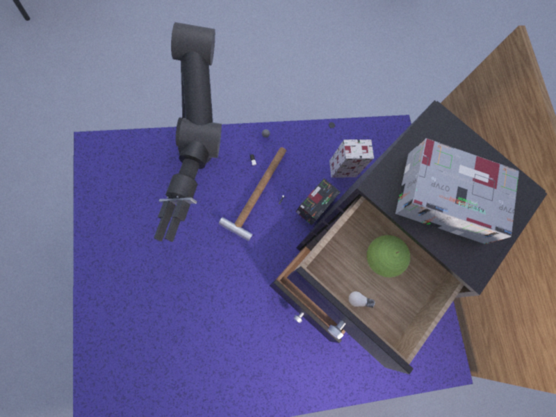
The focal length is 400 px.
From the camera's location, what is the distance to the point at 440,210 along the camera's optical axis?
2.135 feet

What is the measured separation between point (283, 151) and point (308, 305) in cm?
51.6

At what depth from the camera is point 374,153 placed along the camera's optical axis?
1.426 m

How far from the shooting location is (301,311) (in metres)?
1.162

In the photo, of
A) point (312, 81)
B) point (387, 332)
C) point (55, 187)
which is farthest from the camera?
point (312, 81)

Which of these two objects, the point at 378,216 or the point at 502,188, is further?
the point at 378,216

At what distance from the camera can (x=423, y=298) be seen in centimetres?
79.7

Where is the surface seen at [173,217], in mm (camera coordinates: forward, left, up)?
(897, 236, -20)

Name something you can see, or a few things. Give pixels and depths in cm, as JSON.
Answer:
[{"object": "bulb", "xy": [361, 300], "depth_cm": 75.1}, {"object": "box", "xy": [317, 201], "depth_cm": 126.5}]

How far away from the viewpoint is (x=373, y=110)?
7.368ft

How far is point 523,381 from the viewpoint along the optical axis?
46.08 inches

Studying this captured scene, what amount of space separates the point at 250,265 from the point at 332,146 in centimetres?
51.3

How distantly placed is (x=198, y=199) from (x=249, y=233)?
0.667 ft

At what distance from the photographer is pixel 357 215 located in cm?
82.6

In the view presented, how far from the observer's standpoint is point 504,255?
0.719 m

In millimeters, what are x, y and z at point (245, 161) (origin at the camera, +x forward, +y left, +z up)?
(1348, 110, 159)

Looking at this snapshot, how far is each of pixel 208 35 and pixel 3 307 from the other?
1.525 metres

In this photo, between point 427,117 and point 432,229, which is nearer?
point 432,229
